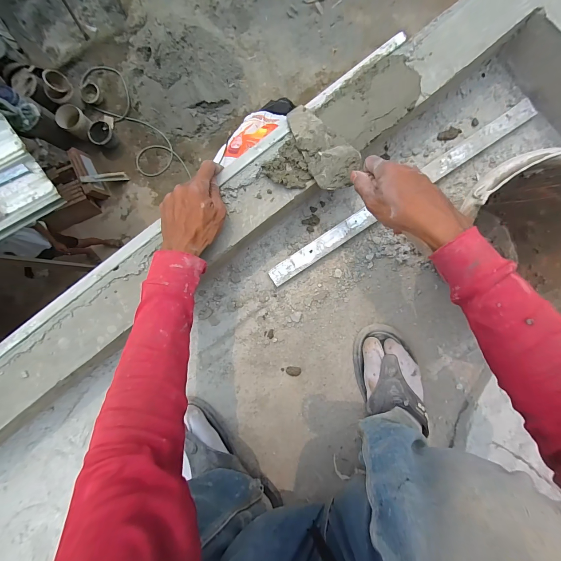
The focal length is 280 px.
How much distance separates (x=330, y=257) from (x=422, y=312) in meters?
0.204

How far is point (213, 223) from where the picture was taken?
381 mm

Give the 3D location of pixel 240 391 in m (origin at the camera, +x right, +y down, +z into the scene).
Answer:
(-0.075, 0.204, 0.533)

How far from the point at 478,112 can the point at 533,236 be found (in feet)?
0.826

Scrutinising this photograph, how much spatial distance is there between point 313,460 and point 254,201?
48.1 cm

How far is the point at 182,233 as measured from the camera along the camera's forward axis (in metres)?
0.363

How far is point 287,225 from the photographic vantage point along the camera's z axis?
1.733 ft

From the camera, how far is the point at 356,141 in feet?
1.389

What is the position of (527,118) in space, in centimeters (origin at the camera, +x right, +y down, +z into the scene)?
(44.9, -29.7, 50.0)

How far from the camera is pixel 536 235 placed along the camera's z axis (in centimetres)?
48.0

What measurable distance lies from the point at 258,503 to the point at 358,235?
18.97 inches

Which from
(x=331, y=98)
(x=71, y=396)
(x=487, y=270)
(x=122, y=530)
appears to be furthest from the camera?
(x=71, y=396)

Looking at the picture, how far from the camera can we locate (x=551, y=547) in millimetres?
135

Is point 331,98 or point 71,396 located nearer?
point 331,98

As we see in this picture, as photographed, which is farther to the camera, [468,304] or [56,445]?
[56,445]

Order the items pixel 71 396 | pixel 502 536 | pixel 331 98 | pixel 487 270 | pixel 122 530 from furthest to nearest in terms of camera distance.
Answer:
pixel 71 396 > pixel 331 98 > pixel 487 270 > pixel 122 530 > pixel 502 536

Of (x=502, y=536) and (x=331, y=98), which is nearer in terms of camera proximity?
(x=502, y=536)

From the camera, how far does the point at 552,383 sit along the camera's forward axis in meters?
0.252

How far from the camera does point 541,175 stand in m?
0.398

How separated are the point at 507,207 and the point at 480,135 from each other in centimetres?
14.2

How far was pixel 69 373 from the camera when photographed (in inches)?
16.84

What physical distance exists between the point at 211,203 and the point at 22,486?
0.622m

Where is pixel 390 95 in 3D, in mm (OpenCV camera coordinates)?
(168, -285, 419)
